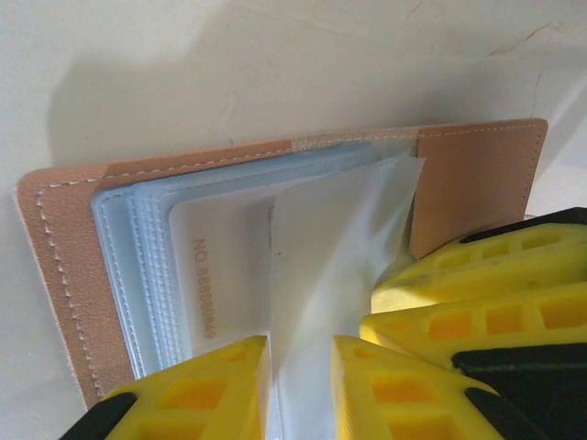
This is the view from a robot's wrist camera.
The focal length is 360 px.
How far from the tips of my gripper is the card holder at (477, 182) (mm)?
I'd put it at 84 mm.

